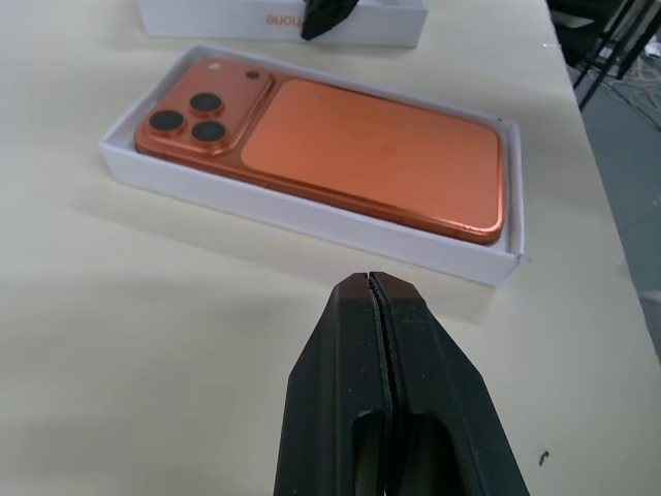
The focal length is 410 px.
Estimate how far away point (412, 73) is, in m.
0.247
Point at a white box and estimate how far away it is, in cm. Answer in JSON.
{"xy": [473, 262], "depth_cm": 15.2}
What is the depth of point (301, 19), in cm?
23.5
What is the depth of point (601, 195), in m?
0.205
